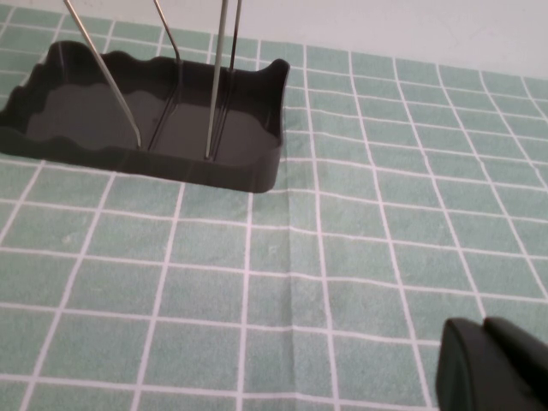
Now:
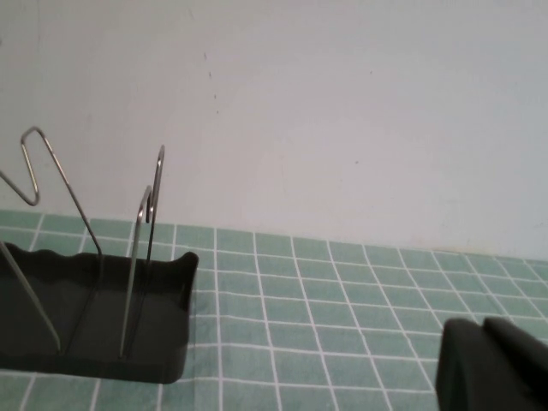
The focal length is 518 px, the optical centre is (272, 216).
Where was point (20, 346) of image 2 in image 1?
[98, 146]
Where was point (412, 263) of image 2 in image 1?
[538, 93]
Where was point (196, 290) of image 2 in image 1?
[285, 107]
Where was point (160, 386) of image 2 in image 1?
[250, 195]
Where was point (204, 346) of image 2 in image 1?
[297, 160]
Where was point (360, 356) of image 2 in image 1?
[478, 182]
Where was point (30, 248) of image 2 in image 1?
[103, 52]
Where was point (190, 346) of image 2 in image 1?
[281, 159]
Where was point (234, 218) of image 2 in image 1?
[326, 34]
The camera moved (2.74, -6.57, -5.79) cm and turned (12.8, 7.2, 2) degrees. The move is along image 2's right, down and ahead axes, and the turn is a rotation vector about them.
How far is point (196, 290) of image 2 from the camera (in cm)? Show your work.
In image 1: (285, 107)
Lens distortion: small
With the camera's turn undone = (285, 107) rotated by (-12.8, -7.2, -2) degrees = (218, 225)
Disparity in y = 225 - 290 = -65 px
Pixels from centre = 225 - 216 = 9 px
Depth = (focal length · move down - pixels from centre · move ahead) / disparity = (518 · (-6.57) - 9 · (-5.79)) / (-65) = (-3403.26 - (-52.11)) / (-65) = -3351.15 / (-65) = 51.6 cm
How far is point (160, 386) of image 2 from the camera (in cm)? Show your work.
In image 1: (250, 195)
Lens distortion: small
With the camera's turn undone = (250, 195) rotated by (-12.8, -7.2, -2) degrees = (184, 314)
Disparity in y = 314 - 386 = -72 px
Pixels from centre = 314 - 216 = 98 px
Depth = (focal length · move down - pixels from centre · move ahead) / disparity = (518 · (-6.57) - 98 · (-5.79)) / (-72) = (-3403.26 - (-567.42)) / (-72) = -2835.84 / (-72) = 39.4 cm
